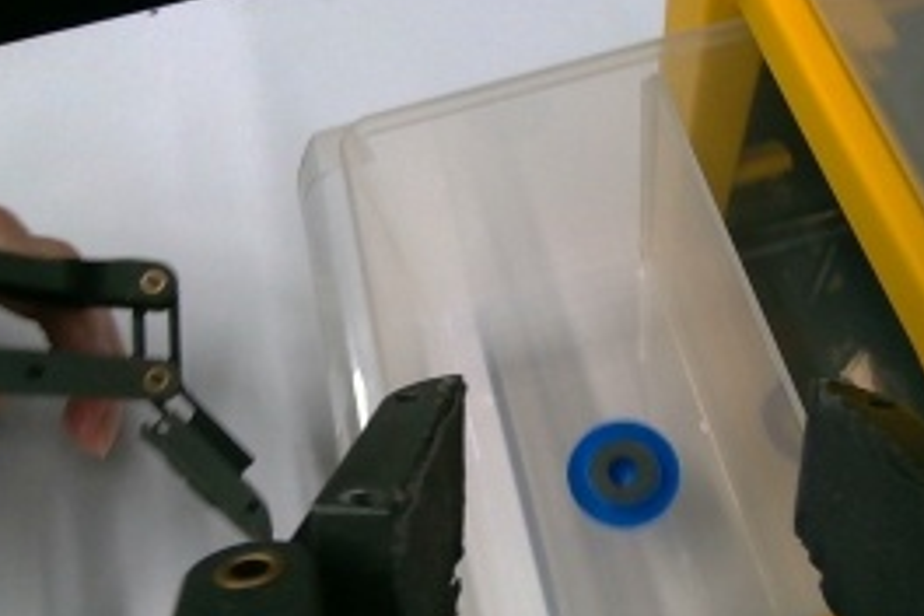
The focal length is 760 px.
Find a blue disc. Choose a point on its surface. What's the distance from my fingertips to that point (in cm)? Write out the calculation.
Where the fingertips would meet: at (618, 422), depth ≈ 11.2 cm
Blue disc: at (624, 460), depth ≈ 20.5 cm
Ahead = object depth − fingertip depth = 20.5 − 11.2 = 9.3 cm
Right of the fingertips ≈ 0.9 cm
Down from the fingertips ≈ 1.6 cm
Distance = √(ahead² + right² + down²) = √(9.3² + 0.9² + 1.6²) = 9.5 cm
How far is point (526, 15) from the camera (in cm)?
29.9
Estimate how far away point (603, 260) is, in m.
0.252
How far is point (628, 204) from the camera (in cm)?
23.1
